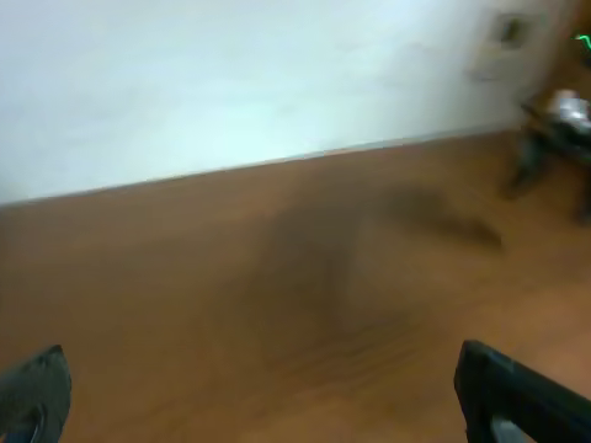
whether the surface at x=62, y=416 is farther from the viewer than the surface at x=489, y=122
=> no
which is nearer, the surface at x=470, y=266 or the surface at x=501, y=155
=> The surface at x=470, y=266, by the look of it.
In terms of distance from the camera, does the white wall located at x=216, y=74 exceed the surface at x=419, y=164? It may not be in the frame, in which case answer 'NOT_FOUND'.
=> no
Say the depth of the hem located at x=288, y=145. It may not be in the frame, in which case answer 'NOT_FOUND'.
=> NOT_FOUND
